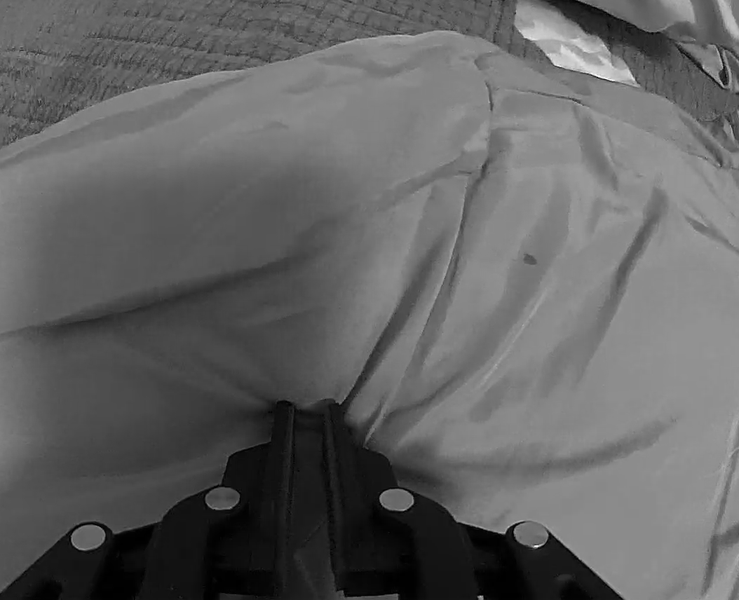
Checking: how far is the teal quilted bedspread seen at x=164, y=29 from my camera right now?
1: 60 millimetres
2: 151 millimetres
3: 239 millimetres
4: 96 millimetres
2
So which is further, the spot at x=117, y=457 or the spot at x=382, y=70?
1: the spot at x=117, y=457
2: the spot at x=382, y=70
2
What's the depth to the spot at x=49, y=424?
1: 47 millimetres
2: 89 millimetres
2
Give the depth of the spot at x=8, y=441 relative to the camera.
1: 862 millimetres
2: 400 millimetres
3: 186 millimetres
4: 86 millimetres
4
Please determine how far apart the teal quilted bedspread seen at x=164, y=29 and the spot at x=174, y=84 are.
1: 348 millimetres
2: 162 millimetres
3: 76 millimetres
3
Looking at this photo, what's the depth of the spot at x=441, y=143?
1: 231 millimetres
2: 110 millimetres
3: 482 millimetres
2
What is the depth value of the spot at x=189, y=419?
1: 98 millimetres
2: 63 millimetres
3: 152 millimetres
1
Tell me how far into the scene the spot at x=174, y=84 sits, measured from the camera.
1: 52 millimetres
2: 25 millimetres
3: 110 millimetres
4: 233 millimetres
3
